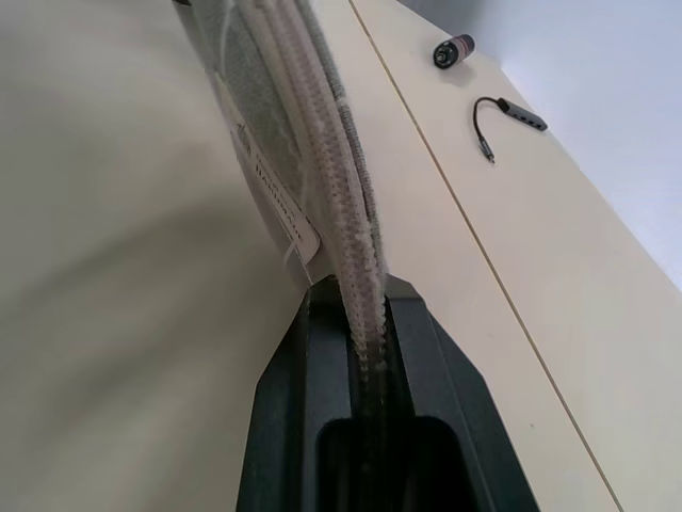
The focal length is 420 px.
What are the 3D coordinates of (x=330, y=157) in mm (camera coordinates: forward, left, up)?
(63, 1, 15)

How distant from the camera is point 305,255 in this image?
0.098 metres

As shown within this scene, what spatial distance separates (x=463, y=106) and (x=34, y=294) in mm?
436

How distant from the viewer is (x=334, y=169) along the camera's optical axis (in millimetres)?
63

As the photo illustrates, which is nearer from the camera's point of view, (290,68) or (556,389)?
(290,68)

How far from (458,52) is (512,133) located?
0.111 metres

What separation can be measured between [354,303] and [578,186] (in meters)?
0.537

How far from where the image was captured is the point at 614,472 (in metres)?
0.226

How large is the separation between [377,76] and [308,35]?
14.00 inches

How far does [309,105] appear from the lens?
0.203ft

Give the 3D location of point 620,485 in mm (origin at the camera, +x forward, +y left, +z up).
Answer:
(222, -153, -123)

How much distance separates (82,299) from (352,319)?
112 mm

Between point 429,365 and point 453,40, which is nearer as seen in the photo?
point 429,365

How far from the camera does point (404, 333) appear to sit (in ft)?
0.211

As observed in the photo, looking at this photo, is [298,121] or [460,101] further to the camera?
[460,101]

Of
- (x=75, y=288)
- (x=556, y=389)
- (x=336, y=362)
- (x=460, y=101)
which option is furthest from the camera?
(x=460, y=101)

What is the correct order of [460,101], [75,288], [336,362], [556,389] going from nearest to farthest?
[336,362] → [75,288] → [556,389] → [460,101]

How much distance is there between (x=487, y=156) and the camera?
403 millimetres

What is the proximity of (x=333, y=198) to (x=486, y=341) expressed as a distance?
20.6 centimetres

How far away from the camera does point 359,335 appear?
6.6 cm

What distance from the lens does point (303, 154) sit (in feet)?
0.226

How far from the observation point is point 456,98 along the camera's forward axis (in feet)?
1.503

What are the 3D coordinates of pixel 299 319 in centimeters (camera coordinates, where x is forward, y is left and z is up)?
(7.0, 0.6, -1.1)
